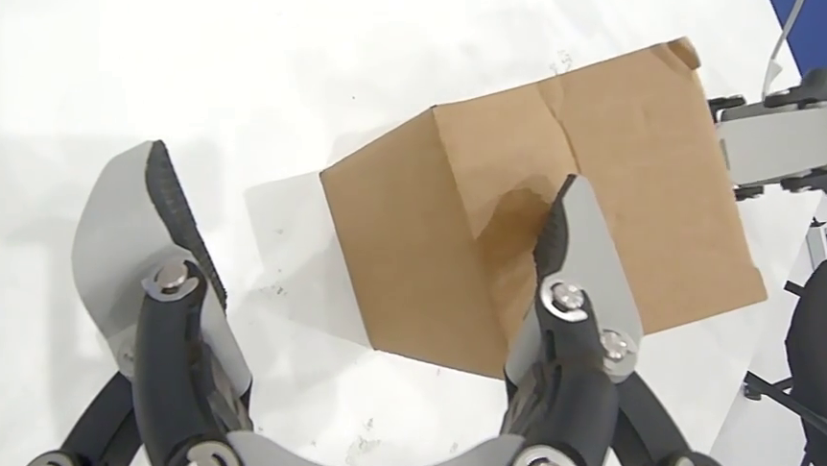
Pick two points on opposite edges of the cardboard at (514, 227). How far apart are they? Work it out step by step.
True size ≈ 13.2 cm
Edges: (350, 274), (725, 168)
Size in the image = √((725 − 350)² + (274 − 168)²) = 390 px
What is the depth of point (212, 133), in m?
0.175
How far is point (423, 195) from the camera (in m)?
0.133
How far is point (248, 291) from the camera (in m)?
0.171
